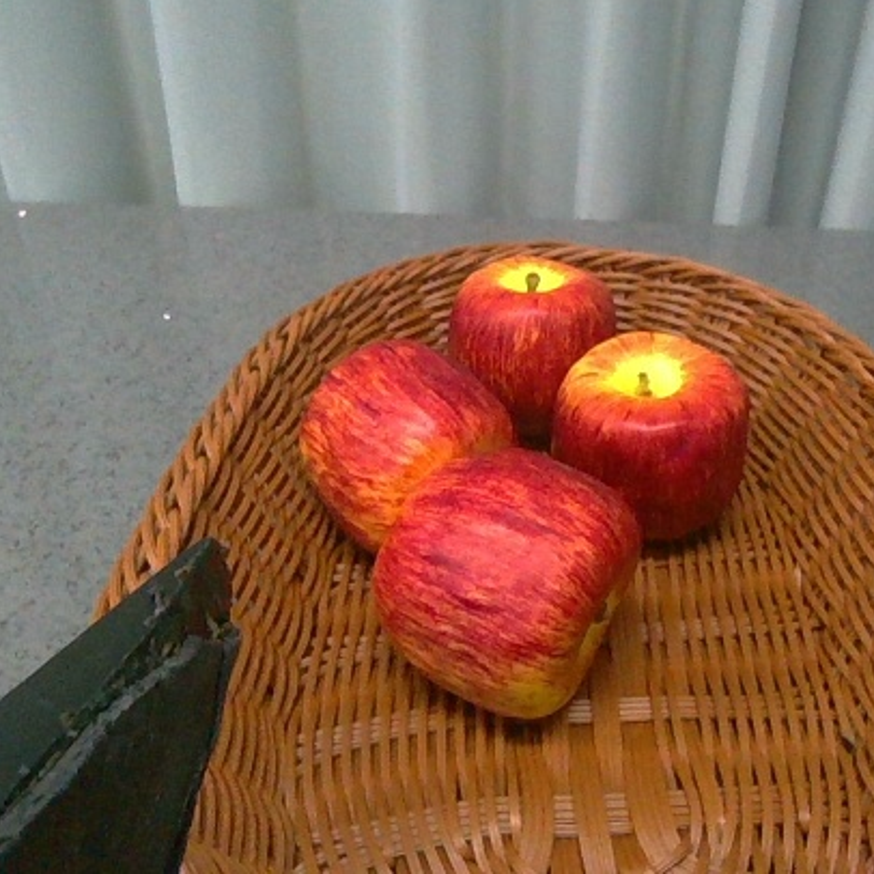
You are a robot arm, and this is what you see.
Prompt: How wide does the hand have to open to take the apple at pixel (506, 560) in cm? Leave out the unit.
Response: 6.2

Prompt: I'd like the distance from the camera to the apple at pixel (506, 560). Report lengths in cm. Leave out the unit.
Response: 21.7

